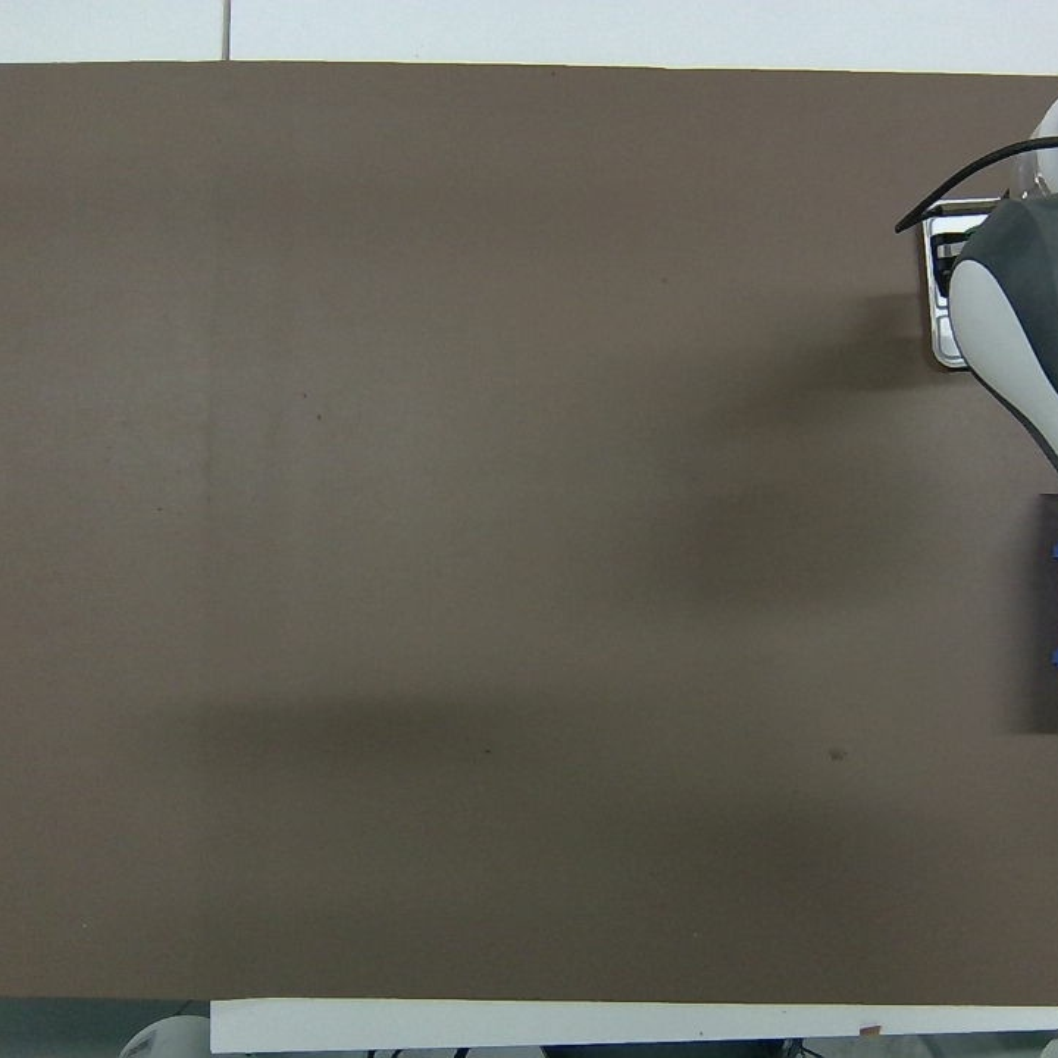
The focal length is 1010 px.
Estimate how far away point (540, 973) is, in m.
0.82
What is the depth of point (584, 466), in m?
0.85
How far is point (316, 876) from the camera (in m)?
0.82
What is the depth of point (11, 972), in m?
0.81
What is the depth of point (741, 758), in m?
0.84
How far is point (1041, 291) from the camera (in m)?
0.45
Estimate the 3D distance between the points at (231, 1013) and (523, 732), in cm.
32.4
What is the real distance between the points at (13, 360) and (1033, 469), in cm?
87.6
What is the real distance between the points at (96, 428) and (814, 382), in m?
0.61
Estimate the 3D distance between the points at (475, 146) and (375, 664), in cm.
45.7
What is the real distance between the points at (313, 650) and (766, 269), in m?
0.50
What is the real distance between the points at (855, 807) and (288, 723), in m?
0.48
